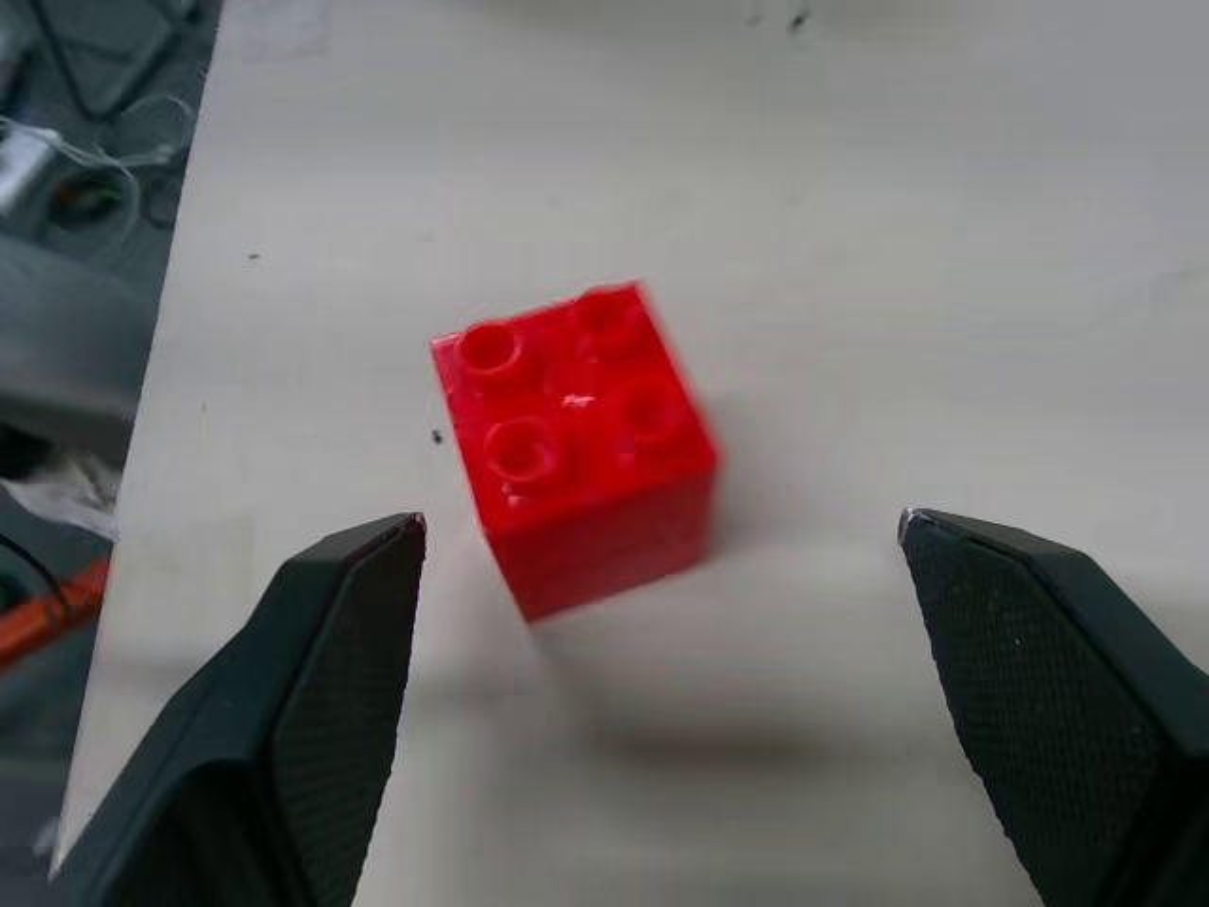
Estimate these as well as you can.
Q: In the real world, how wide is the red cube? Measure in centimetres. Leave out the unit.
A: 3.0
Q: How long is the red cube at its longest point? Measure in centimetres. Leave out the unit.
A: 4.4
